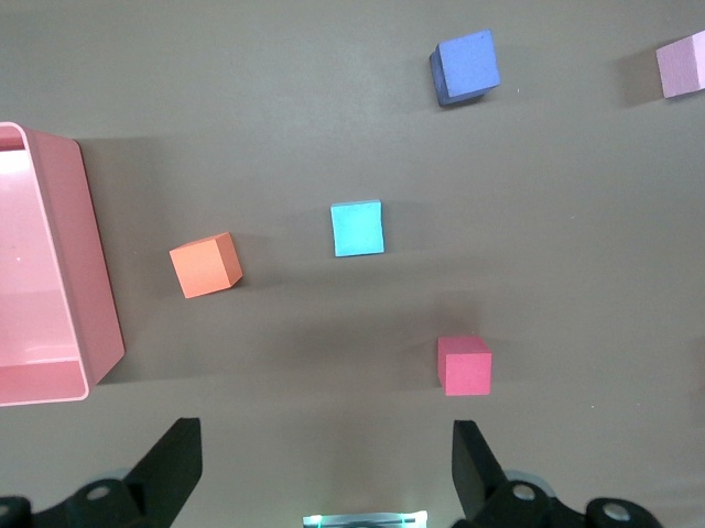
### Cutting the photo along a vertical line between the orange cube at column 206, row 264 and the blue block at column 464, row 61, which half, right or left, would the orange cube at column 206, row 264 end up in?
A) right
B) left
B) left

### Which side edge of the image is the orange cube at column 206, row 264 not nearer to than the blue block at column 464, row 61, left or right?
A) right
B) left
A) right

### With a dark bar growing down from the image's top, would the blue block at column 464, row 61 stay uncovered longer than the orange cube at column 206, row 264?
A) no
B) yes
A) no

